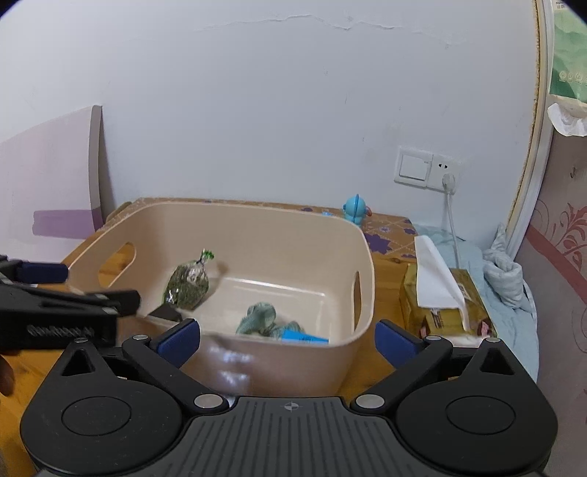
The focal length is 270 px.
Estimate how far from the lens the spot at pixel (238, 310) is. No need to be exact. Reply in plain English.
Depth: 35 centimetres.
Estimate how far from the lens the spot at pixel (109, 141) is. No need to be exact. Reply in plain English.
Depth: 60 centimetres.
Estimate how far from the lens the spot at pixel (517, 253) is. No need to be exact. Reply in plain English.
Depth: 60 centimetres.
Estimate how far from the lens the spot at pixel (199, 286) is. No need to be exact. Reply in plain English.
Depth: 35 centimetres.
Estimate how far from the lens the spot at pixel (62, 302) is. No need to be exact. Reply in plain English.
Depth: 11 centimetres.
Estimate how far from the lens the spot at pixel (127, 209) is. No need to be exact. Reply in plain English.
Depth: 62 centimetres.
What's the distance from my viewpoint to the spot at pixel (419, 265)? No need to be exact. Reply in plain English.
Looks like 34 centimetres.
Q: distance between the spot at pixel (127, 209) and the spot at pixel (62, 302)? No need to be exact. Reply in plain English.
They're about 62 centimetres apart.
